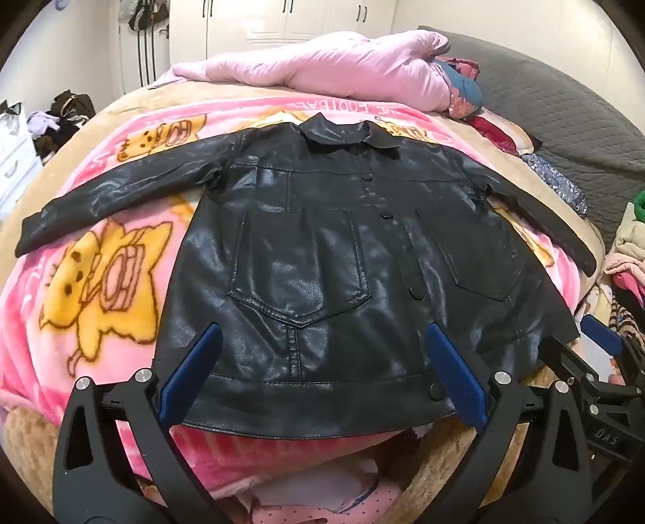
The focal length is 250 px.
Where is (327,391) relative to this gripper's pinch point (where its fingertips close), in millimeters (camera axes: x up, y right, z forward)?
(-63, 4, 31)

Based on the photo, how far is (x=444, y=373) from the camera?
8.9 centimetres

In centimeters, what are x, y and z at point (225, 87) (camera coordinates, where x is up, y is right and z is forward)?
(76.9, -43.8, 87.2)

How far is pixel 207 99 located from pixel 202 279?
0.851 meters

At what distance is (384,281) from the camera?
23.4 centimetres

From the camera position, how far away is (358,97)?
2.693 feet

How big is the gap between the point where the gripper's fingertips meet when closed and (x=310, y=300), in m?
0.080

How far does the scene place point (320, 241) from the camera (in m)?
0.257

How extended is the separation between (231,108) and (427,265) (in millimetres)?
645

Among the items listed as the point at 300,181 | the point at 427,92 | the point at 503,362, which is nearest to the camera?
the point at 503,362

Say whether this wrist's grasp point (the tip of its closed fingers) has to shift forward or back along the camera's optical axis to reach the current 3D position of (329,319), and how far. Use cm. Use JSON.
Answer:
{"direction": "forward", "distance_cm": 7.0}

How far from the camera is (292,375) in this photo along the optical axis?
16.6cm

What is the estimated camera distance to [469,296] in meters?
0.229

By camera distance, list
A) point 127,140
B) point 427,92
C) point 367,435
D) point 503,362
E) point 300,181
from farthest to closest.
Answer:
1. point 427,92
2. point 127,140
3. point 300,181
4. point 503,362
5. point 367,435

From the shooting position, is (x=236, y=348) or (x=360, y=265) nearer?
(x=236, y=348)

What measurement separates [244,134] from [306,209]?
0.689 ft

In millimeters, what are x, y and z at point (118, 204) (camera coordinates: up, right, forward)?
(73, -283, 253)

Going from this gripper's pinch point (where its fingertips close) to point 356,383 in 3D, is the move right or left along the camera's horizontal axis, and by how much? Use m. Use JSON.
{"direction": "right", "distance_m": 0.026}

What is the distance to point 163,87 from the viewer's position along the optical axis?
3.178ft

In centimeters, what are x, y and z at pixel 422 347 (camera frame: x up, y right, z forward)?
(-7.9, 8.7, 19.4)

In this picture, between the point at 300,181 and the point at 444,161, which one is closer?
the point at 300,181

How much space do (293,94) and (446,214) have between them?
79.1 centimetres

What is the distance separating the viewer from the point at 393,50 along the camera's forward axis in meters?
0.661

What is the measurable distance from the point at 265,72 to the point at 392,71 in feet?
1.680

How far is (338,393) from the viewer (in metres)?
0.161

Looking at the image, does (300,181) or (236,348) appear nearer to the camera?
(236,348)

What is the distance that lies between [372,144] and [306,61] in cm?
60.5
